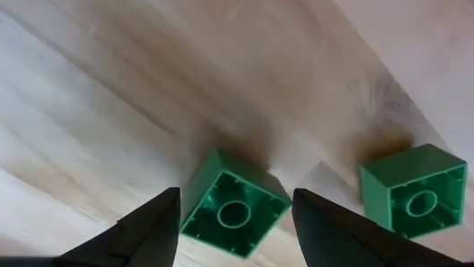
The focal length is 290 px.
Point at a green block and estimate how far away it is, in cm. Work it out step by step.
Position in the image: (414, 181)
Edge pixels: (405, 151), (428, 232)
Size in the image = √((428 − 405)² + (232 − 151)²) = 84 px
Actual size ≈ 3.6 cm
Depth = focal length × actual size / size in the image = 290 × 3.6 / 84 = 12.4 cm
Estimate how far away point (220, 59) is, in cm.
10.8
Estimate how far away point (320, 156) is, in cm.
13.1
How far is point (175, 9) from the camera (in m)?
0.10
